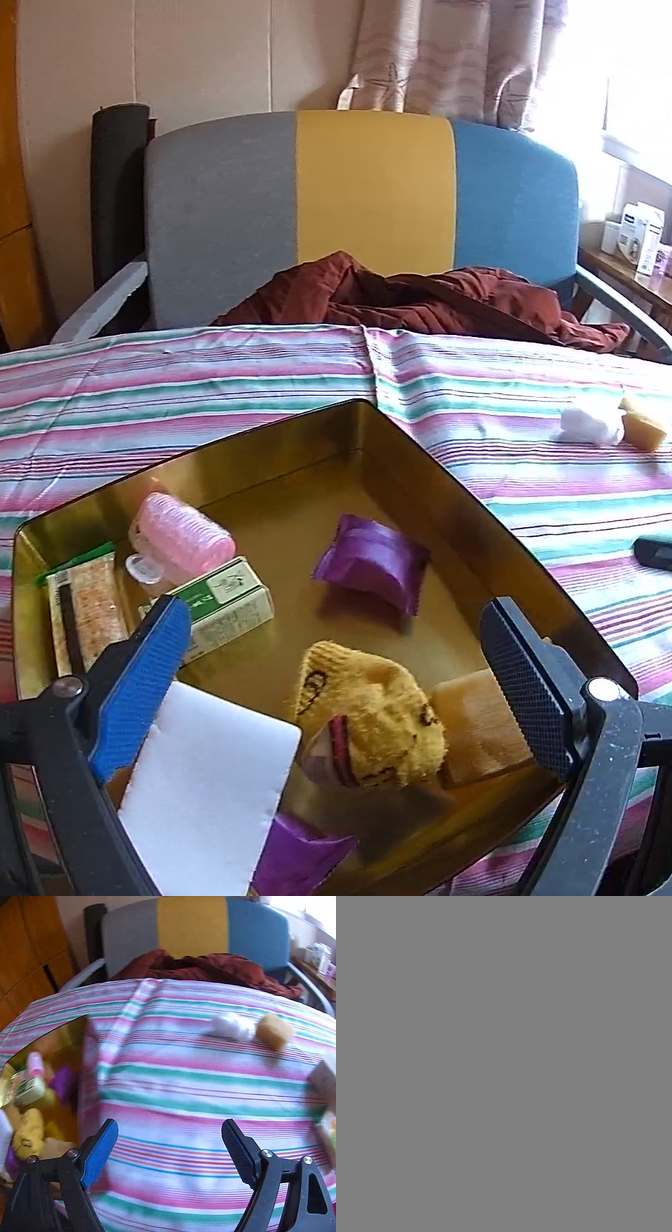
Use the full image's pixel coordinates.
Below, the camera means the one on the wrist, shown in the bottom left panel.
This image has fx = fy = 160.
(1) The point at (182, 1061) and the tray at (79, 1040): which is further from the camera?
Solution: I think the tray at (79, 1040).
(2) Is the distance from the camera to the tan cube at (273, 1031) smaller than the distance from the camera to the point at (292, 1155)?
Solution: No
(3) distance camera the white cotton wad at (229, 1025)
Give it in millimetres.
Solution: Estimated at 232 mm.
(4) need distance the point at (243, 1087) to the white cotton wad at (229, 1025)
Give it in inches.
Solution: That's roughly 3.9 in.
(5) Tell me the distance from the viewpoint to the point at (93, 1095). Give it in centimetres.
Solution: About 18.1 cm.
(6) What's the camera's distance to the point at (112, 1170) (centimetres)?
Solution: It's roughly 14.6 cm from the lens.
